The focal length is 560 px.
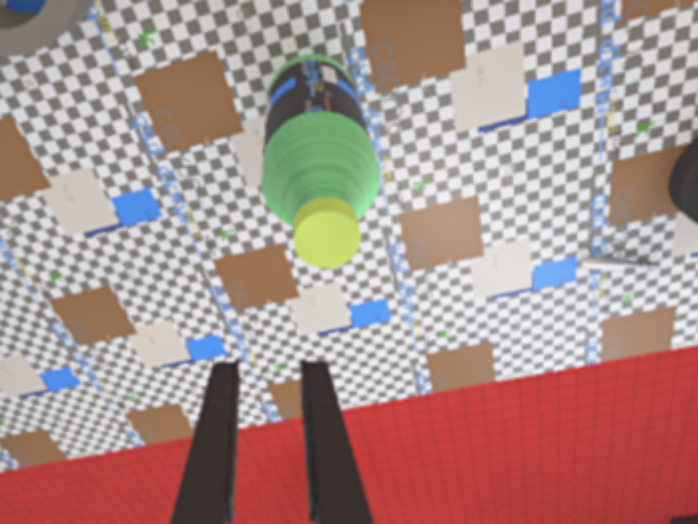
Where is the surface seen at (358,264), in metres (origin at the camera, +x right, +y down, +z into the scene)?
(0.006, 0.003, 0.495)

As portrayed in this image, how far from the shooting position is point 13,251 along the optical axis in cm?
45.2

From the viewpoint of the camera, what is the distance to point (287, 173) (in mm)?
274

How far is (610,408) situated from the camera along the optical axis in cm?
173.7

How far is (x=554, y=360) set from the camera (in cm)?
58.4

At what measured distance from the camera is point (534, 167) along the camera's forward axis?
461 millimetres

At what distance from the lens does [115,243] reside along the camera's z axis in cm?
45.8

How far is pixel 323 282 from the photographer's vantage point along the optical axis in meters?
0.503

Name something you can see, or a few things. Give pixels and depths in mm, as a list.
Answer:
- bottle [317,159]: 270 mm
- plug [616,264]: 510 mm

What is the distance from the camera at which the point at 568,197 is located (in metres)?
0.479
